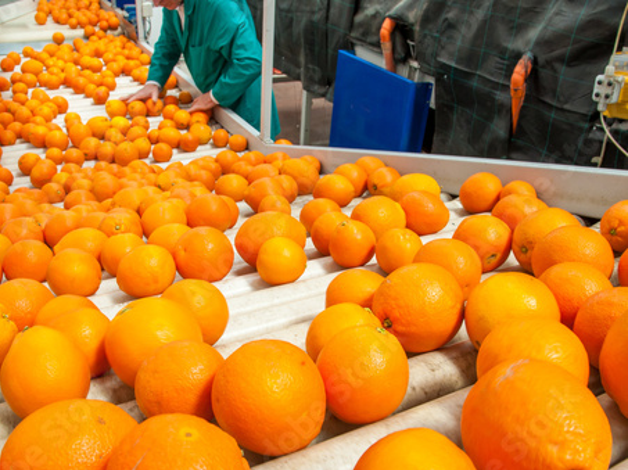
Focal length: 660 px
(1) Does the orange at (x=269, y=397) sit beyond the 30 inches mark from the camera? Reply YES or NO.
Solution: NO
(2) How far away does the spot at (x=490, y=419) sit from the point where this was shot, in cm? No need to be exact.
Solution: 43
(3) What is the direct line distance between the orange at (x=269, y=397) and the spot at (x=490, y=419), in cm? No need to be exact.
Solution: 15
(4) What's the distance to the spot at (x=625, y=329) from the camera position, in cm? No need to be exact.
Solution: 46
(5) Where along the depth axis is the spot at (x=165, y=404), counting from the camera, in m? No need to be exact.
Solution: 0.47
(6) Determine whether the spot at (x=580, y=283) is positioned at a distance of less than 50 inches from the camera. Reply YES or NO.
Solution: YES
